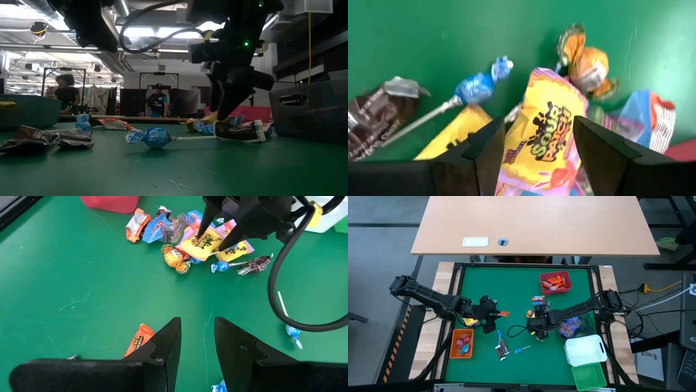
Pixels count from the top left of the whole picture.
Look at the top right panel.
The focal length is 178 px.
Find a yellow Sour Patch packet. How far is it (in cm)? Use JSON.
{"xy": [548, 126], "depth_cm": 11.5}
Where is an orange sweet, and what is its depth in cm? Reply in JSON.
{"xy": [587, 64], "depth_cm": 13.1}
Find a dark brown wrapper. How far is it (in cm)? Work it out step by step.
Location: (375, 111)
Endpoints: (362, 96), (394, 133)
Size in pixels = √((394 - 362)² + (133 - 96)²) = 49 px
Actual size ≈ 2.5 cm
Distance from the camera = focal length × actual size / size in pixels = 178 × 2.5 / 49 = 9.1 cm
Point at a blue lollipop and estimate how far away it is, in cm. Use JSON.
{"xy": [474, 87], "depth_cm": 11.0}
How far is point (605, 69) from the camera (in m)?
0.134
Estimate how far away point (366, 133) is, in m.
0.092
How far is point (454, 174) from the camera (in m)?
0.044
